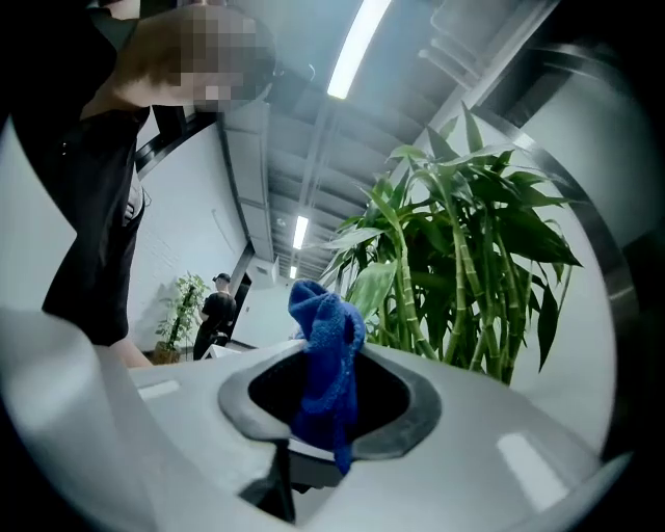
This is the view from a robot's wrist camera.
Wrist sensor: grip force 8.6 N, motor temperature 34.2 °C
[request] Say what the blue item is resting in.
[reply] The blue cloth is hanging in the dark-rimmed opening of the pale surface.
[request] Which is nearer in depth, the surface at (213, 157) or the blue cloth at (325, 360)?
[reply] Comparing how far the surface at (213, 157) and the blue cloth at (325, 360) are from the camera, the nearer is the blue cloth at (325, 360).
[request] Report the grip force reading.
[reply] The grip force is 8.6 N.
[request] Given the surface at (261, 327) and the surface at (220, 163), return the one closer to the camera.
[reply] The surface at (261, 327) and the surface at (220, 163) differ in depth, and the closer of them is the surface at (220, 163).
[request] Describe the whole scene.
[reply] A wide-angle view shows an indoor space with white walls and long ceiling lights. Leafy green stalks rise on the right, and a blue cloth sits in a dark-rimmed opening in a pale surface at the front. One person in dark clothes is close by on the left, and another stands further back near a potted plant.
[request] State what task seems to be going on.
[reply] The gripper seems to be handling a blue cloth, though exactly what it is doing with it isn't clear.
